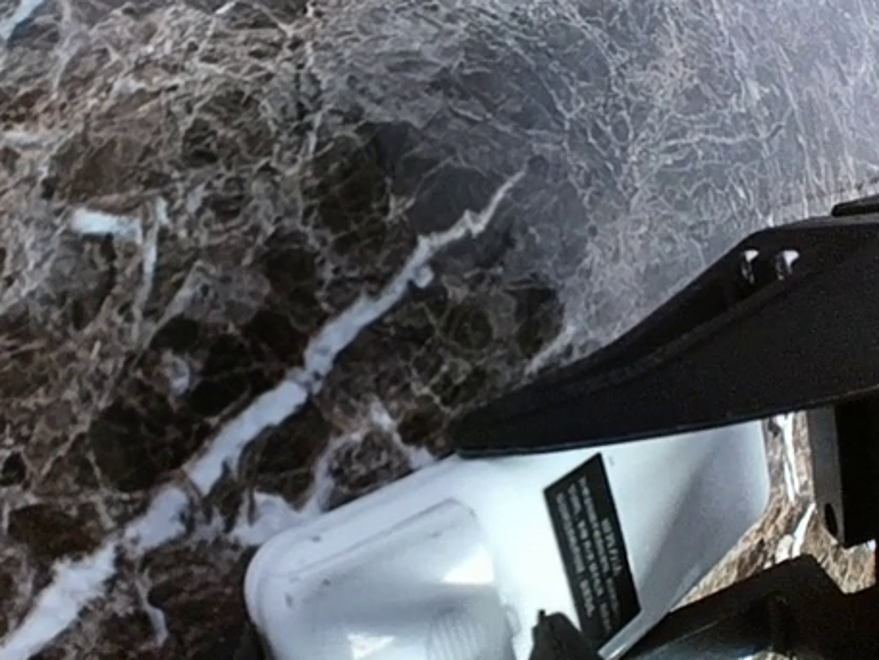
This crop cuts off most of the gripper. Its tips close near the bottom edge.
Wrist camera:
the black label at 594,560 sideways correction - right 1.4 in
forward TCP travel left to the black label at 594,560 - 0.8 in
